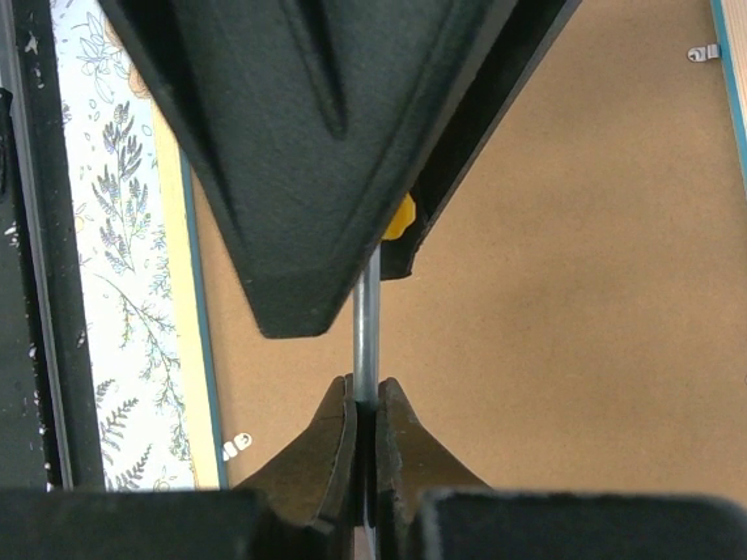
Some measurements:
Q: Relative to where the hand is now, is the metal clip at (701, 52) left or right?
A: Right
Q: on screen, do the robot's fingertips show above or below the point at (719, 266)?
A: Below
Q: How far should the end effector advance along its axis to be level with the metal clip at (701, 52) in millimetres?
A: About 227mm
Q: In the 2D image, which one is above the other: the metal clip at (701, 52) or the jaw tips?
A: The metal clip at (701, 52)
